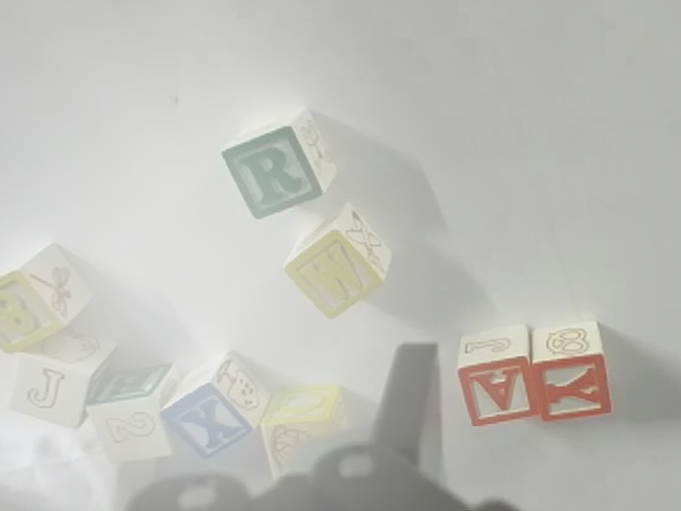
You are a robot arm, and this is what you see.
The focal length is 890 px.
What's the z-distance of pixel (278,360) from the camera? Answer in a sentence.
Seen from the camera, pixel (278,360) lies at a depth of 0.422 m.
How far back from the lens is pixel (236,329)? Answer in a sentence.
Seen from the camera, pixel (236,329) lies at a depth of 0.418 m.
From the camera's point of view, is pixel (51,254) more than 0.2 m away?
yes
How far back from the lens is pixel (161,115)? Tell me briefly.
Pixel (161,115) lies at roughly 0.384 m from the camera.
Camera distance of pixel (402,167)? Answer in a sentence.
The distance between the camera and pixel (402,167) comes out to 0.374 m.
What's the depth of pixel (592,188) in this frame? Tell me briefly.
Measured from the camera, pixel (592,188) is 0.363 m away.
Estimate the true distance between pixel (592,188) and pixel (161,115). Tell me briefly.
The distance from pixel (592,188) to pixel (161,115) is 0.180 m.
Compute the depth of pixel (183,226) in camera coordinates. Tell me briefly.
Measured from the camera, pixel (183,226) is 0.402 m away.
